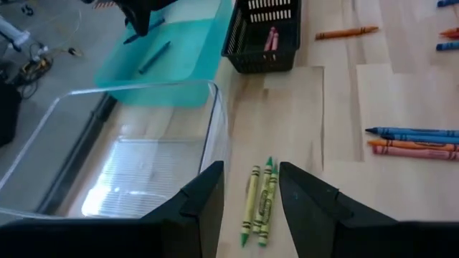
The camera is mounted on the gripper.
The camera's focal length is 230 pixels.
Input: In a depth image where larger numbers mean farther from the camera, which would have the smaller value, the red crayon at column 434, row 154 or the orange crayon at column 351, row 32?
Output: the red crayon
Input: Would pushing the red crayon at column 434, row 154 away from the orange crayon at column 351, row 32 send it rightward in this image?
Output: yes
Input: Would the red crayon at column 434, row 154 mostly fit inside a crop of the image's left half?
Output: no
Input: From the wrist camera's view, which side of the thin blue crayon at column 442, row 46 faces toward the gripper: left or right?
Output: left
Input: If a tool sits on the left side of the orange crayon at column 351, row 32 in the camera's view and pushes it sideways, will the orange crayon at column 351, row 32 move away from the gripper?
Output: yes
